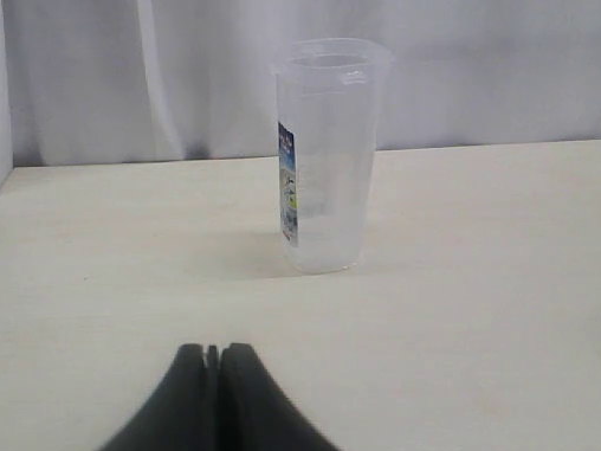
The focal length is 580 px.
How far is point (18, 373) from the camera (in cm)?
39.6
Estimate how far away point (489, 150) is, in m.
0.660
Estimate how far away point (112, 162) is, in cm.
68.2
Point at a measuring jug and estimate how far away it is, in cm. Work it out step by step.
Pixel: (327, 154)
Opposite edges: (301, 270), (337, 38)
Size in pixels = sqrt((337 - 301)^2 + (270 - 38)^2) = 235 px
True size ≈ 18.1 cm
Distance = focal length * true size / size in pixels = 580 * 18.1 / 235 = 44.7 cm
